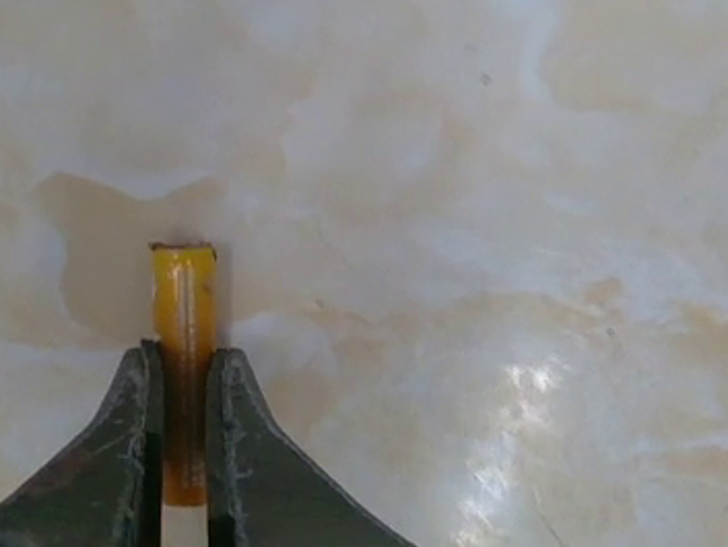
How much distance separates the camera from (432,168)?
15.5 centimetres

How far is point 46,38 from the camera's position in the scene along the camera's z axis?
0.141 metres

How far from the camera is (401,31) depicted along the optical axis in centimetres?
15.2

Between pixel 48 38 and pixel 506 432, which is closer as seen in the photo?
pixel 48 38

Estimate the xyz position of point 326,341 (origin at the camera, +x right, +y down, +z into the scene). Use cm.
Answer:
(-0.7, 1.2, 15.4)

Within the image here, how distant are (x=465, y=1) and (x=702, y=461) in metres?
0.090

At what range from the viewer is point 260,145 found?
0.149 meters

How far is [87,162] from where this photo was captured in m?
0.144

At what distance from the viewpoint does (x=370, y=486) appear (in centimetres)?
15.8

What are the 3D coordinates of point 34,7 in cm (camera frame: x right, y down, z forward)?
(-5.5, -4.4, 14.0)

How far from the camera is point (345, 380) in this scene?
6.12 inches

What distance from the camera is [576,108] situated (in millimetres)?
159

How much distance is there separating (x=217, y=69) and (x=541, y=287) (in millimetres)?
67

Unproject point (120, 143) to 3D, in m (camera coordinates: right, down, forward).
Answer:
(-0.041, -0.022, 0.145)

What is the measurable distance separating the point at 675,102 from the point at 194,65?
0.082 m

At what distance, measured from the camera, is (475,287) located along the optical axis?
0.519 ft

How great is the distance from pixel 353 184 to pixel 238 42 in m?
0.031

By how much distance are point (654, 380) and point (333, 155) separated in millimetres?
69

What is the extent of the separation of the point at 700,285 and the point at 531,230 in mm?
31
